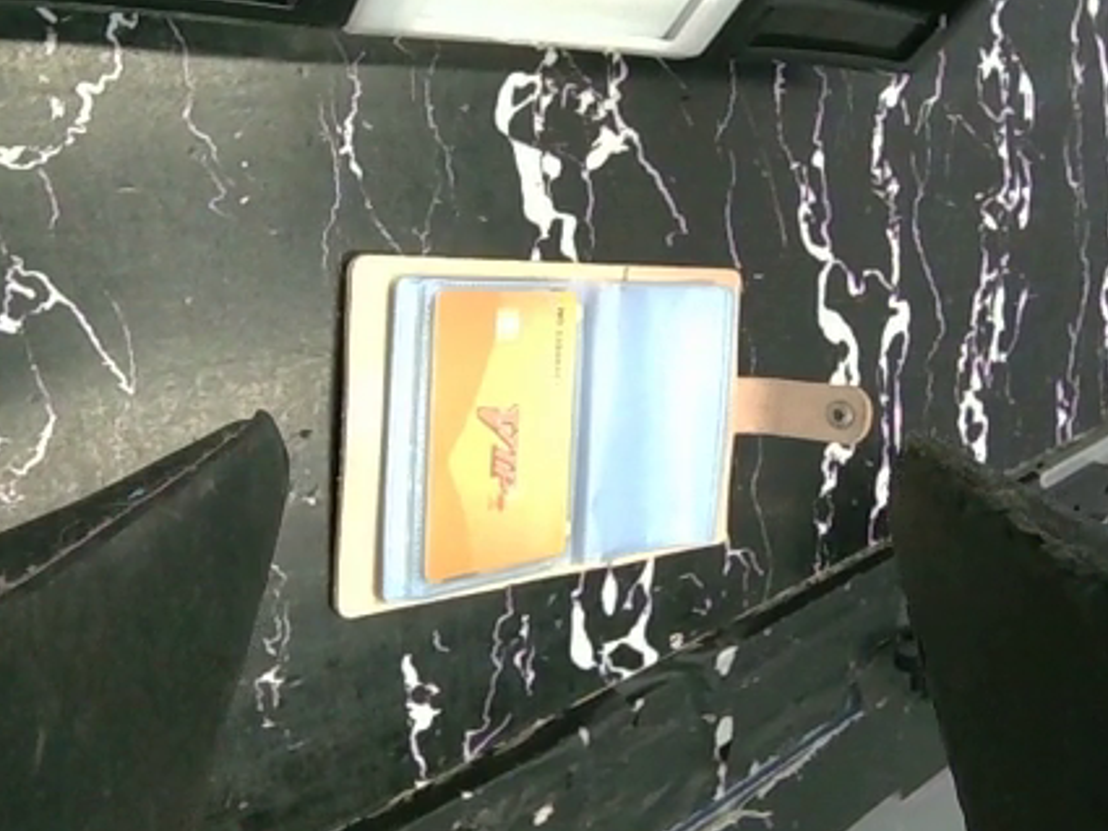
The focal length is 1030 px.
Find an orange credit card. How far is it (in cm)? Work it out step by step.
Position in the image: (504, 345)
Edge pixels: (497, 571), (507, 290)
Span in pixels = √((507 - 497)² + (571 - 290)²) = 281 px
True span ≈ 8.6 cm
Distance from the camera = focal length × true span / span in pixels = 1030 × 8.6 / 281 = 31.5 cm
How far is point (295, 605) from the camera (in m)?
0.284
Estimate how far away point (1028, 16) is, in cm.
50.7
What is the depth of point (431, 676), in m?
0.315
